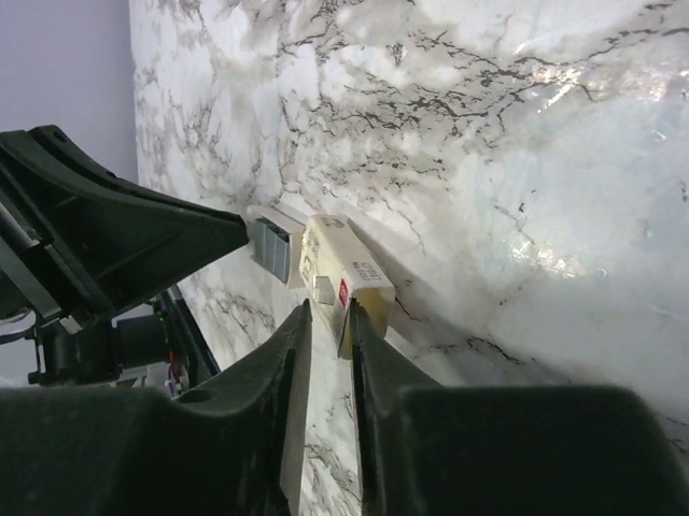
Give the straight-line distance between the sleeve box at (347, 269) and the tool tip.
Answer: 18 mm.
